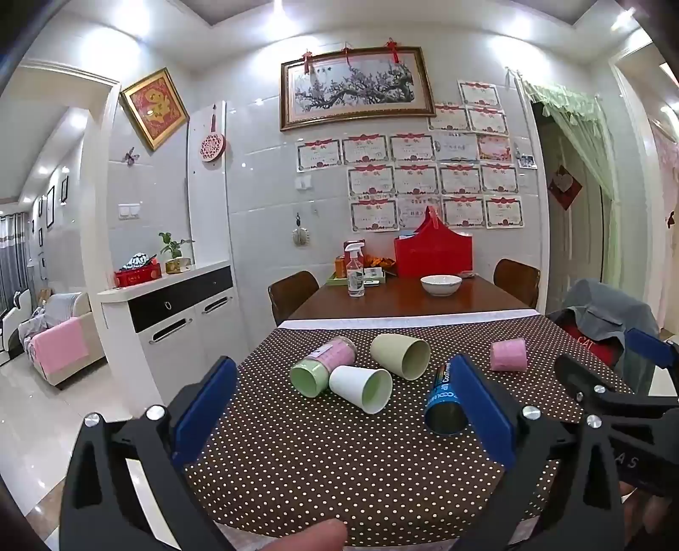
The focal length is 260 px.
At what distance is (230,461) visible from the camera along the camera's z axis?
275 mm

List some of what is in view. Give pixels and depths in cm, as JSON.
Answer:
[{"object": "pink-and-green cup", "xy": [321, 370], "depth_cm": 42.5}, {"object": "small pink cup", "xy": [508, 355], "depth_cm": 39.5}, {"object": "pale green cup", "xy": [401, 355], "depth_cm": 43.3}, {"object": "blue cup", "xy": [444, 405], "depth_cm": 29.5}, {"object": "white cup", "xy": [363, 388], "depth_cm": 35.6}]

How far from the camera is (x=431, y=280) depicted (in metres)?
1.04

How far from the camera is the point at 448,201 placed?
1394 millimetres

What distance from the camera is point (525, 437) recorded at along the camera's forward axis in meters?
0.05

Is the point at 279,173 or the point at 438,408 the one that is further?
the point at 279,173

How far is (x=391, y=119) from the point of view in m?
1.33

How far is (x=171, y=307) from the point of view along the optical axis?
3.619 feet

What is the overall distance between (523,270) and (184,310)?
1704mm

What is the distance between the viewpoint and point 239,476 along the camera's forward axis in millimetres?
250

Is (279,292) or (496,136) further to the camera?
(496,136)

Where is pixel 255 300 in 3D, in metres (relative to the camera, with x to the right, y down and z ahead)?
(-0.588, 0.116, 1.732)

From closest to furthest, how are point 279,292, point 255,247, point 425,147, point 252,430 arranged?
1. point 252,430
2. point 279,292
3. point 425,147
4. point 255,247

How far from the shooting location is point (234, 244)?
1669 millimetres

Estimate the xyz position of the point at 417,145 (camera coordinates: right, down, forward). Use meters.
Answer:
(0.454, -0.820, 1.346)

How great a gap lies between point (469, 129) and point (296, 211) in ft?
4.00

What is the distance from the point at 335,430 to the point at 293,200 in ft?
4.71

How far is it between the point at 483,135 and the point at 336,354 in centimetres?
158.0
